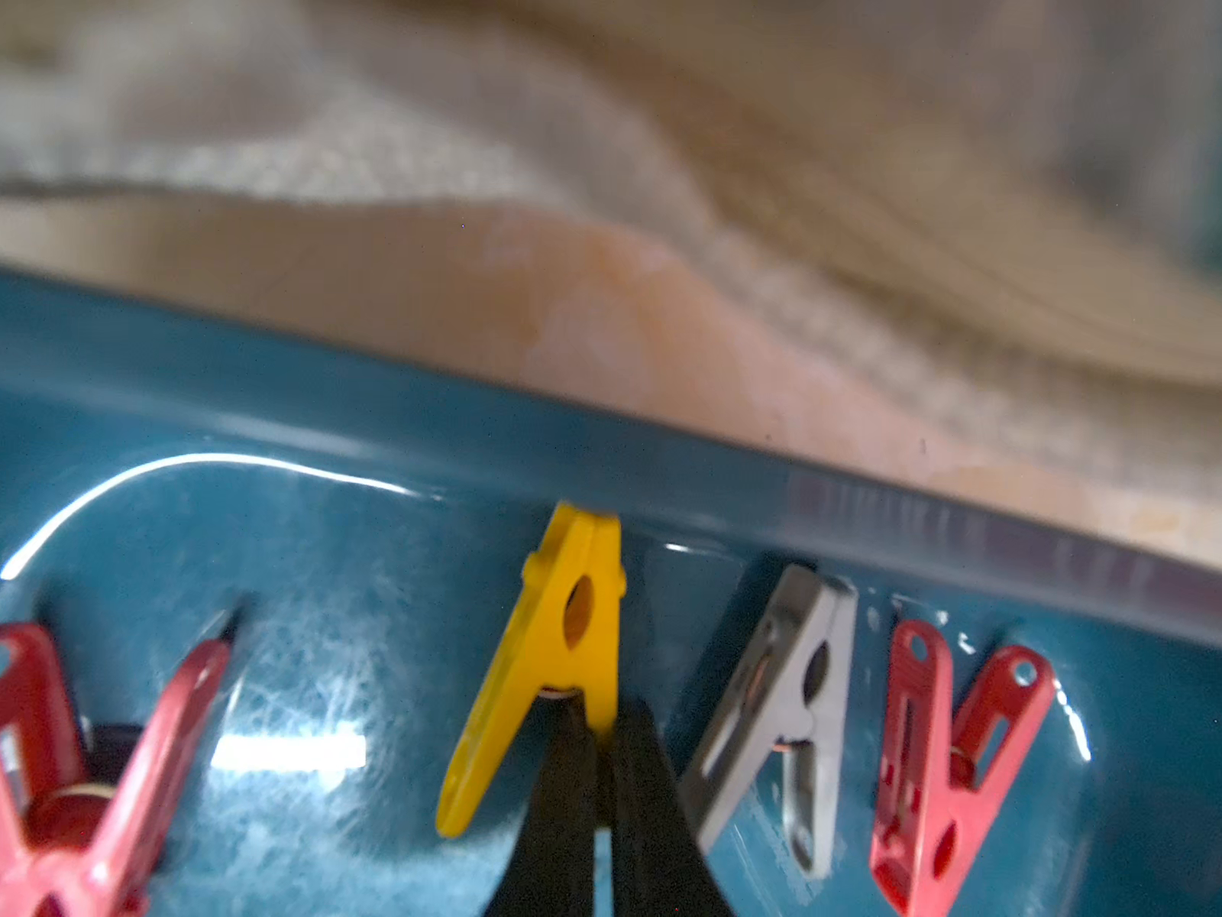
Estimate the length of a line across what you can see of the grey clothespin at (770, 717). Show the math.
True size ≈ 2.5 cm
Edges: (714, 712), (844, 725)
Size in the image = √((844 − 714)² + (725 − 712)²) = 131 px
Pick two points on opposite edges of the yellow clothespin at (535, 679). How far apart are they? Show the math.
True size ≈ 2.2 cm
Edges: (492, 663), (616, 710)
Size in the image = √((616 − 492)² + (710 − 663)²) = 133 px
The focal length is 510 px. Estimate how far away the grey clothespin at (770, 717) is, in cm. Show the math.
Depth = focal length × true size / size in the image = 510 × 2.5 / 131 = 9.7 cm
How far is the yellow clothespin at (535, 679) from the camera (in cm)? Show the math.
Depth = focal length × true size / size in the image = 510 × 2.2 / 133 = 8.4 cm
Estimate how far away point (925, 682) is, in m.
0.103
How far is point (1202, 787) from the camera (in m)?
0.099
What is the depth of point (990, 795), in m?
0.105
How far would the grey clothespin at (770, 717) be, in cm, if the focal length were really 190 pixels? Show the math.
Depth = focal length × true size / size in the image = 190 × 2.5 / 131 = 3.6 cm
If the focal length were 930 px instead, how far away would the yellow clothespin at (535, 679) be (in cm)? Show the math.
Depth = focal length × true size / size in the image = 930 × 2.2 / 133 = 15.4 cm
